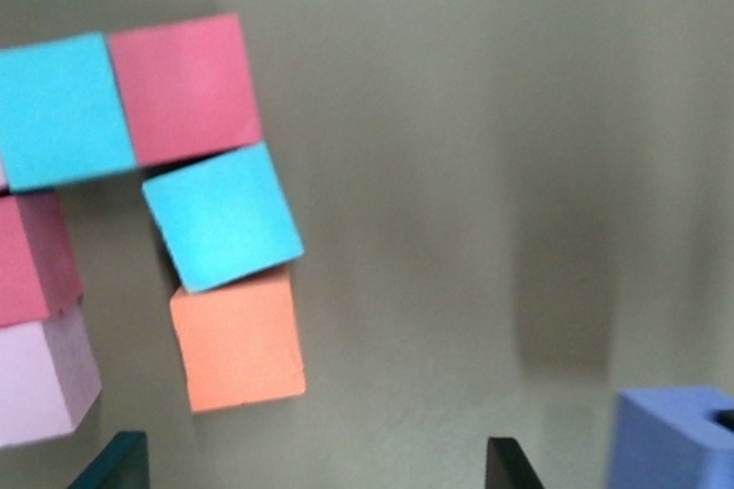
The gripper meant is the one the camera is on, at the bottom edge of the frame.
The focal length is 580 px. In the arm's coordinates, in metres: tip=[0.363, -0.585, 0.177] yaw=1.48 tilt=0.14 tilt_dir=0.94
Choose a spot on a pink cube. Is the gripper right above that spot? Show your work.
Pink cube: pixel (18, 384)
Spot straight below the gripper: (299, 304)
Offset right in the picture ≈ -0.138 m
Offset up in the picture ≈ -0.017 m
Picture right, in the arm's axes = (cos(yaw), sin(yaw)) = (cos(1.48), sin(1.48)) = (0.091, 0.996)
Picture up, in the arm's axes = (-sin(yaw), cos(yaw)) = (-0.996, 0.091)
Move = offset right × picture right + offset up × picture up = -0.138 × (0.091, 0.996) + (-0.017) × (-0.996, 0.091) = (0.004, -0.139) m
Target = tip + move = (0.363, -0.585) + (0.004, -0.139) = (0.367, -0.724) m
Length of the move = √(0.004² + (-0.139)²) = 0.139 m
Lined up (within 0.02 m)? 0.139 ≥ 0.02, so no
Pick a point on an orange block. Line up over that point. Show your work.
Orange block: pixel (236, 331)
Spot straight below the gripper: (299, 304)
Offset right in the picture ≈ -0.033 m
Offset up in the picture ≈ 0.004 m
Picture right, in the arm's axes = (cos(yaw), sin(yaw)) = (cos(1.48), sin(1.48)) = (0.091, 0.996)
Picture up, in the arm's axes = (-sin(yaw), cos(yaw)) = (-0.996, 0.091)
Move = offset right × picture right + offset up × picture up = -0.033 × (0.091, 0.996) + 0.004 × (-0.996, 0.091) = (-0.007, -0.033) m
Target = tip + move = (0.363, -0.585) + (-0.007, -0.033) = (0.356, -0.618) m
Length of the move = √((-0.007)² + (-0.033)²) = 0.034 m
Lined up before moving (within 0.02 m)? 0.034 ≥ 0.02, so no
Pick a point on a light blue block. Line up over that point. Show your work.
Light blue block: pixel (48, 94)
Spot straight below the gripper: (299, 304)
Offset right in the picture ≈ -0.110 m
Offset up in the picture ≈ 0.118 m
Picture right, in the arm's axes = (cos(yaw), sin(yaw)) = (cos(1.48), sin(1.48)) = (0.091, 0.996)
Picture up, in the arm's axes = (-sin(yaw), cos(yaw)) = (-0.996, 0.091)
Move = offset right × picture right + offset up × picture up = -0.110 × (0.091, 0.996) + 0.118 × (-0.996, 0.091) = (-0.128, -0.099) m
Target = tip + move = (0.363, -0.585) + (-0.128, -0.099) = (0.235, -0.684) m
Length of the move = √((-0.128)² + (-0.099)²) = 0.162 m
Lined up before moving (within 0.02 m)? 0.162 ≥ 0.02, so no
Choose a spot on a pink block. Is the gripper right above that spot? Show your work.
Pink block: pixel (183, 73)
Spot straight below the gripper: (299, 304)
Offset right in the picture ≈ -0.051 m
Offset up in the picture ≈ 0.127 m
Picture right, in the arm's axes = (cos(yaw), sin(yaw)) = (cos(1.48), sin(1.48)) = (0.091, 0.996)
Picture up, in the arm's axes = (-sin(yaw), cos(yaw)) = (-0.996, 0.091)
Move = offset right × picture right + offset up × picture up = -0.051 × (0.091, 0.996) + 0.127 × (-0.996, 0.091) = (-0.131, -0.039) m
Target = tip + move = (0.363, -0.585) + (-0.131, -0.039) = (0.232, -0.624) m
Length of the move = √((-0.131)² + (-0.039)²) = 0.137 m
Lined up (within 0.02 m)? 0.137 ≥ 0.02, so no
